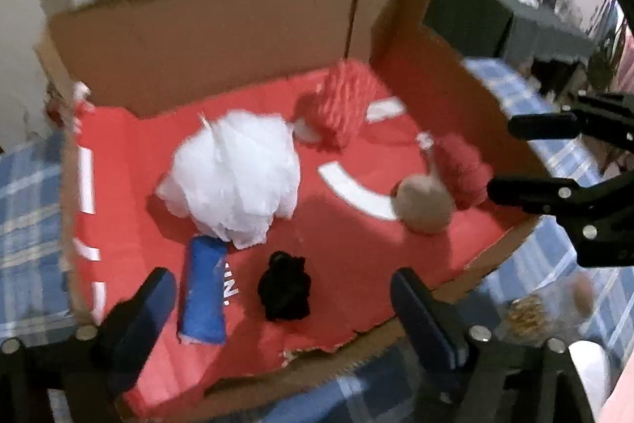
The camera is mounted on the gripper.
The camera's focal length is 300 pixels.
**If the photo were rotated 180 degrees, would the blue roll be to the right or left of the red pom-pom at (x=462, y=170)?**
right

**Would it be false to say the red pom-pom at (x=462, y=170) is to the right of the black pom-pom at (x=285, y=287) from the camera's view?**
no

